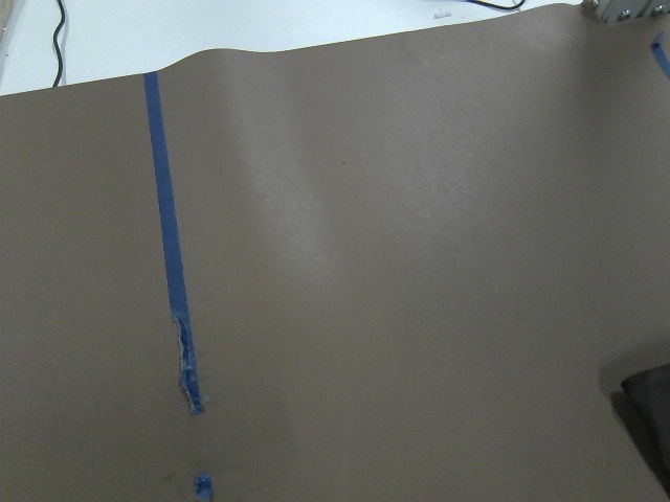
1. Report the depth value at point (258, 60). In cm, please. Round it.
about 38 cm
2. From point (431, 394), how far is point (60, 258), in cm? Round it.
about 24 cm
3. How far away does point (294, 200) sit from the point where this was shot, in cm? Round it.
about 32 cm
